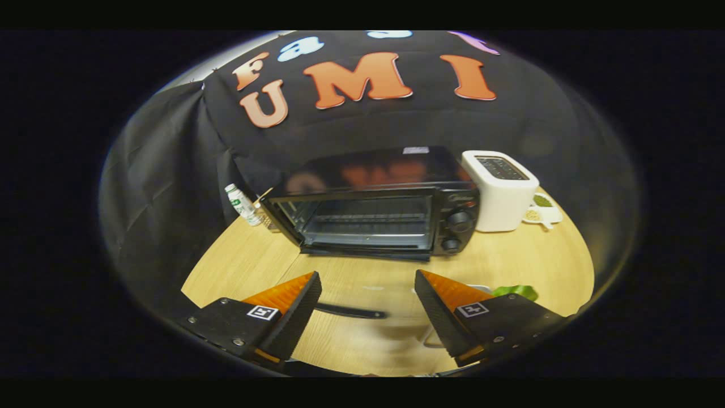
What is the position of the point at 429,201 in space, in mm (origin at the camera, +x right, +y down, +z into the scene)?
(86, -16, 244)

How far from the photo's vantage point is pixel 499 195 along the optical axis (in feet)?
0.893

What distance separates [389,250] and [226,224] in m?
1.134

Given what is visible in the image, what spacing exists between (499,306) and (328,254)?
363 mm

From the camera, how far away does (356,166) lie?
1.116 ft

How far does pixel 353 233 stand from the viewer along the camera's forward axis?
1.345 feet

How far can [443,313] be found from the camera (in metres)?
0.081

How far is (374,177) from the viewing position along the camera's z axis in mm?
284

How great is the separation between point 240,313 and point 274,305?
0.025 meters

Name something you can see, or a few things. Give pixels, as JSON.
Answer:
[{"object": "table", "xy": [527, 255]}]

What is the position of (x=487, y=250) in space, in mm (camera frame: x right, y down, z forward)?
(251, 93, 318)

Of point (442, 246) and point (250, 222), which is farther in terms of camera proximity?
point (250, 222)

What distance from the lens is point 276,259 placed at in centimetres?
44.2

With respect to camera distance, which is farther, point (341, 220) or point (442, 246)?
point (341, 220)

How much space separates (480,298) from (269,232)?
24.32 inches

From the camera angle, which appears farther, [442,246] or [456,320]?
[442,246]

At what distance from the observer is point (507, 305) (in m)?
0.064

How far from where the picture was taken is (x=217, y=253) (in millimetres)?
518
